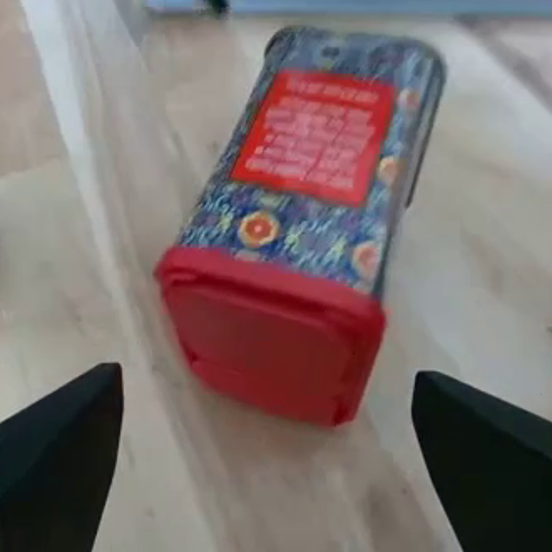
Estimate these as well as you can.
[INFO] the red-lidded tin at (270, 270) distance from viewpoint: 10.4 cm.
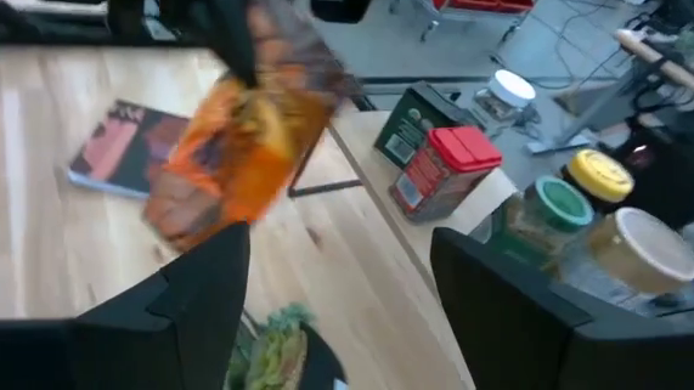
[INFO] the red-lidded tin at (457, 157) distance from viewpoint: 31.8 cm.
